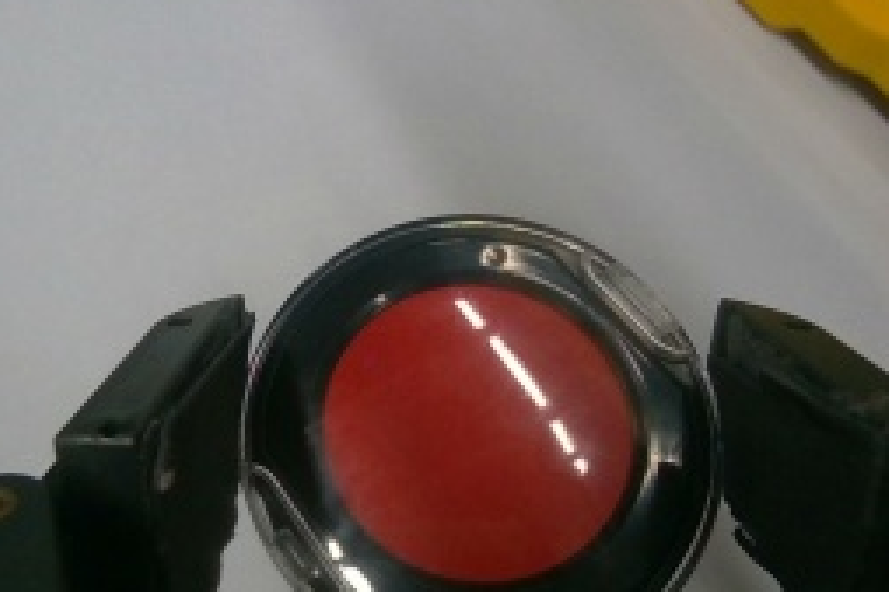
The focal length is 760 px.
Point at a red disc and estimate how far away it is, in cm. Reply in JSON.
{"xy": [477, 401], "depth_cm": 8.4}
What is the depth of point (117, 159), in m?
0.211
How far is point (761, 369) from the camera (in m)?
0.083
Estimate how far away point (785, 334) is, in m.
0.086
